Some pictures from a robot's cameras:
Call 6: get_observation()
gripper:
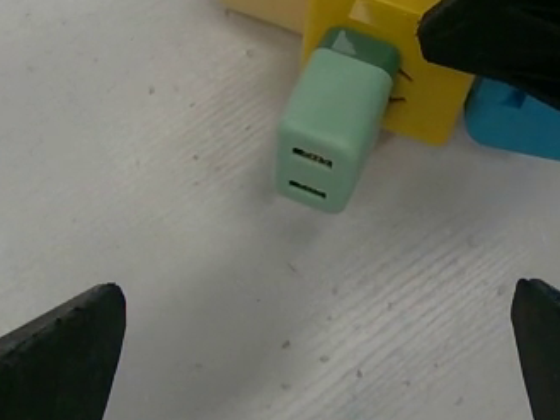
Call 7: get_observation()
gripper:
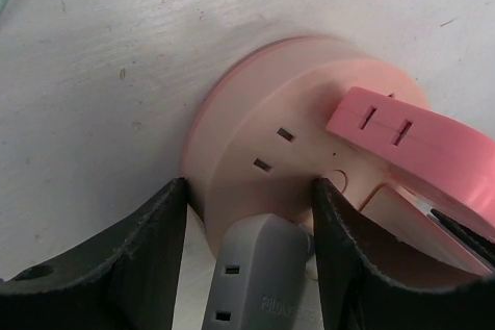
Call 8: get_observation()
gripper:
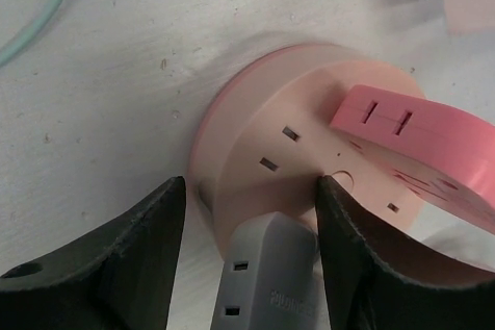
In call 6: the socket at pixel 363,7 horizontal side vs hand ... right
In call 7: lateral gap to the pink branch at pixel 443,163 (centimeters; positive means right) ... 4.9
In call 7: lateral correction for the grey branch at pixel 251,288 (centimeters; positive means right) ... 0.2
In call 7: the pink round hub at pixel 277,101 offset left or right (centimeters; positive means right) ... 0.9
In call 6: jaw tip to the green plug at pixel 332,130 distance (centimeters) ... 5.6
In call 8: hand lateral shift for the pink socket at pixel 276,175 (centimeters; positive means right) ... 0.9
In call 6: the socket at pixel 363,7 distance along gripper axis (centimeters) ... 9.4
